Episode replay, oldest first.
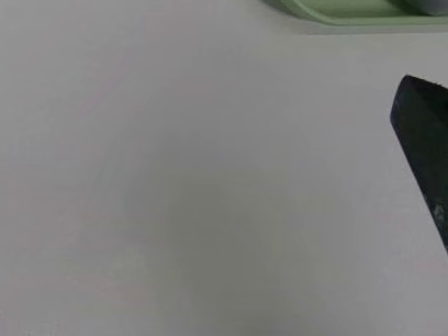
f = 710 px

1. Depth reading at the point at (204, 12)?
268 mm
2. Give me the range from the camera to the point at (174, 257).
274 mm
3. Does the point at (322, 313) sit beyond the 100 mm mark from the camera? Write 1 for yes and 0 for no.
1
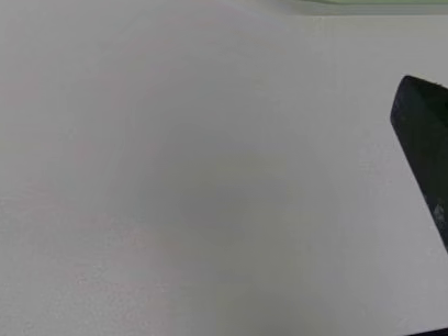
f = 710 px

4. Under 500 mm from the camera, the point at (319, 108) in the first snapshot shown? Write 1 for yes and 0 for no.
1
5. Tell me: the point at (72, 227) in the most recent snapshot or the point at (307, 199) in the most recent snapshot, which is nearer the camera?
The point at (72, 227) in the most recent snapshot
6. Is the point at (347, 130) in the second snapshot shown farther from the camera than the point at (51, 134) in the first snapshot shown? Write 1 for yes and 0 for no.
1
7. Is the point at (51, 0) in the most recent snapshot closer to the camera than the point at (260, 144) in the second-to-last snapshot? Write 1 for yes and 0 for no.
1
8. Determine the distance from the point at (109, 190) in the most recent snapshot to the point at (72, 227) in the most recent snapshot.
19 mm
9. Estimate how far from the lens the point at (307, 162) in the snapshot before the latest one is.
298 mm
